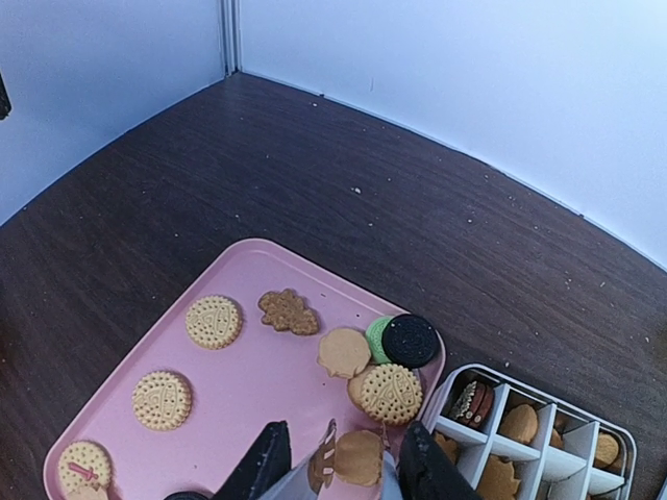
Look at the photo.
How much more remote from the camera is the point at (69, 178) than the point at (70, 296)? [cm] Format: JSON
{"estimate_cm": 10.6}
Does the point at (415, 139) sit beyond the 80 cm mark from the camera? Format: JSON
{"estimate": false}
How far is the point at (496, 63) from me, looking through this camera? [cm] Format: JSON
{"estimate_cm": 40.5}
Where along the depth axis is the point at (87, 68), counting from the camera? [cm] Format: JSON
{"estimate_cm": 38.6}
